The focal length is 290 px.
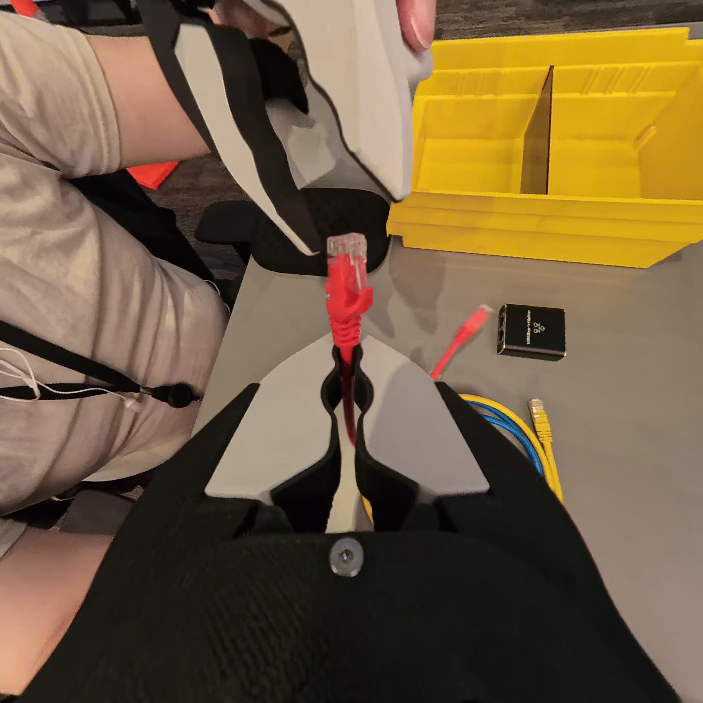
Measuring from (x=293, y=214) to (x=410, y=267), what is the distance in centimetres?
26.2

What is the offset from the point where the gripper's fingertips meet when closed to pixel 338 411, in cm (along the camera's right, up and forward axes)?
(-1.3, -7.2, 17.7)

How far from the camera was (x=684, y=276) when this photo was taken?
31.2 centimetres

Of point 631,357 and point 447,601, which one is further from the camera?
point 631,357

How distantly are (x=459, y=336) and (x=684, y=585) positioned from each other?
0.27 m

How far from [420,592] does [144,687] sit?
39mm

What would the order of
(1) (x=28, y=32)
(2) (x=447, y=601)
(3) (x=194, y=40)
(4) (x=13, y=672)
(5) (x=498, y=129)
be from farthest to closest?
(5) (x=498, y=129) → (1) (x=28, y=32) → (4) (x=13, y=672) → (3) (x=194, y=40) → (2) (x=447, y=601)

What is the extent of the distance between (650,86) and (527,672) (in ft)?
1.74

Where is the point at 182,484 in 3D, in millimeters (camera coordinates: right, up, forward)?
(-38, -30, 66)

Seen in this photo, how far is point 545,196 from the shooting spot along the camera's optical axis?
25.0 centimetres

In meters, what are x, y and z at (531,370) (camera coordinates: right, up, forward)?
(0.187, -0.020, 0.306)

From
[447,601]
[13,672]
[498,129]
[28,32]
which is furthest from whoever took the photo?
[498,129]

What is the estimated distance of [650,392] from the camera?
28.4cm

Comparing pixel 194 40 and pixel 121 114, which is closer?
pixel 194 40

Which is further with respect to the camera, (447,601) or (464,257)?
(464,257)

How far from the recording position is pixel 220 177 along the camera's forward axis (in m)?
1.55

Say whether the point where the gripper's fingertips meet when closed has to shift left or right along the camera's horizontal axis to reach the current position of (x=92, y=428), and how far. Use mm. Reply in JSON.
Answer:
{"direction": "left", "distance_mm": 272}

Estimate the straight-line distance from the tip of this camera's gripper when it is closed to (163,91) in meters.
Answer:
0.36

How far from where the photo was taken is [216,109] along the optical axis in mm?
115

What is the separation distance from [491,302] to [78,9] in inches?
81.48

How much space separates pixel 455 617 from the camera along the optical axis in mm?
43

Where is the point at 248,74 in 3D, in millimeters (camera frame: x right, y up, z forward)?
(-39, 104, 111)

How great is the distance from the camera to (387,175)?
94mm

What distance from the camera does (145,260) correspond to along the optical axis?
372 mm

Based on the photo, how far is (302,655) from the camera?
40 mm

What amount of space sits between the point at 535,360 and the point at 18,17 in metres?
0.56

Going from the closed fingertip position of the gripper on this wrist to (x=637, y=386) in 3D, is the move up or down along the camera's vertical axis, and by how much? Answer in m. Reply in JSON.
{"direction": "down", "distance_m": 0.041}
